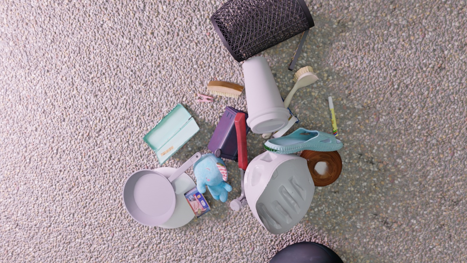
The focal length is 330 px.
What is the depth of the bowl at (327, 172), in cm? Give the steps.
Opposite edges: (300, 155), (340, 155)
Actual size parallel to the image plane ≈ 13.3 cm
Apparent size = 340 − 300 = 40 px
Distance from the camera = focal length × actual size ÷ apparent size = 330 × 13.3 ÷ 40 = 109.7 cm
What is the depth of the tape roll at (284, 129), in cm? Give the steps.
Opposite edges: (274, 138), (295, 117)
Actual size parallel to the image plane ≈ 9.6 cm
Apparent size = √((295 − 274)² + (138 − 117)²) = 30 px
Distance from the camera = focal length × actual size ÷ apparent size = 330 × 9.6 ÷ 30 = 105.6 cm
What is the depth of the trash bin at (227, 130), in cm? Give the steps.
Opposite edges: (239, 110), (220, 157)
Actual size parallel to the image plane ≈ 16.6 cm
Apparent size = √((239 − 220)² + (157 − 110)²) = 51 px
Distance from the camera = focal length × actual size ÷ apparent size = 330 × 16.6 ÷ 51 = 107.4 cm
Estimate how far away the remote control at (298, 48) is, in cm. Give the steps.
Opposite edges: (307, 29), (290, 70)
Actual size parallel to the image plane ≈ 14.1 cm
Apparent size = √((307 − 290)² + (70 − 29)²) = 44 px
Distance from the camera = focal length × actual size ÷ apparent size = 330 × 14.1 ÷ 44 = 105.8 cm
